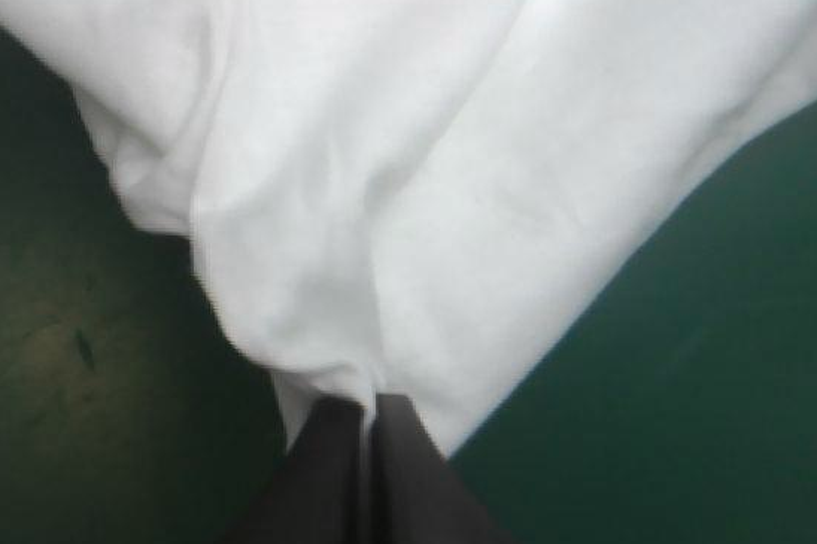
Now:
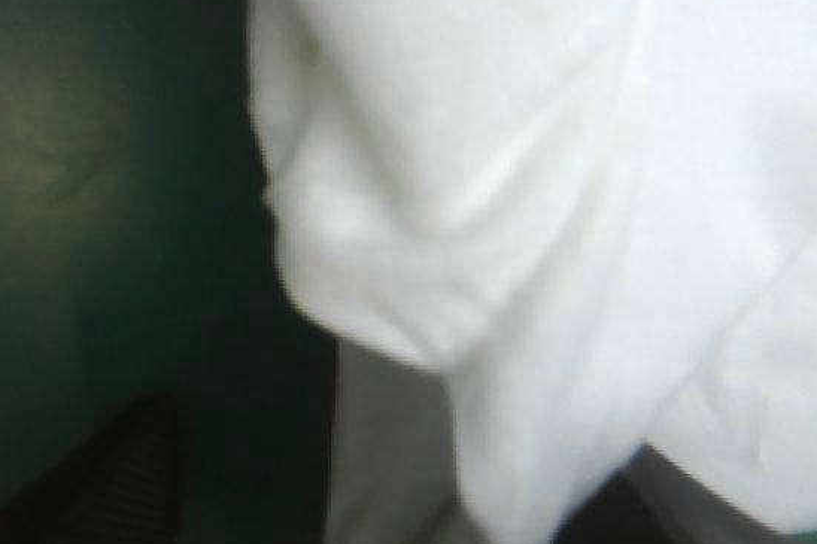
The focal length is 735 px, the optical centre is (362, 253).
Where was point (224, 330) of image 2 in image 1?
[140, 301]
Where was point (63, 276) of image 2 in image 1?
[27, 304]
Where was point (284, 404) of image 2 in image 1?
[199, 337]
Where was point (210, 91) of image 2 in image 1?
[73, 152]
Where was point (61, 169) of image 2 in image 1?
[2, 235]
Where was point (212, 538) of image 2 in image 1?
[191, 452]
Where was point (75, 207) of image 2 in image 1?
[19, 256]
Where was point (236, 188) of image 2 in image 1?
[111, 206]
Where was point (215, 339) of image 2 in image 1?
[137, 309]
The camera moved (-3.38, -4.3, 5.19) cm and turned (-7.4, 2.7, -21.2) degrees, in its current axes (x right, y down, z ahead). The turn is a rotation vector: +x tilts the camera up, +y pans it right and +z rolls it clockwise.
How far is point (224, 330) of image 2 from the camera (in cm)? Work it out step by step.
In image 1: (140, 301)
Lens distortion: small
Corrected for the turn = (140, 301) rotated by (7.4, -2.7, 21.2) degrees = (116, 116)
Shift in y = 116 − 330 = -214 px
Pixels from centre = 116 − 253 = -137 px
Depth = (focal length × move down − pixels from centre × move ahead) / shift = (735 × (-4.3) − (-137) × 5.19) / (-214) = (-3160.5 − (-711.03)) / (-214) = -2449.47 / (-214) = 11.4 cm
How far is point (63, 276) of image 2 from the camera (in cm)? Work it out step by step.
In image 1: (27, 304)
Lens distortion: small
Corrected for the turn = (27, 304) rotated by (7.4, -2.7, 21.2) degrees = (3, 76)
Shift in y = 76 − 276 = -200 px
Pixels from centre = 76 − 253 = -177 px
Depth = (focal length × move down − pixels from centre × move ahead) / shift = (735 × (-4.3) − (-177) × 5.19) / (-200) = (-3160.5 − (-918.63)) / (-200) = -2241.87 / (-200) = 11.2 cm
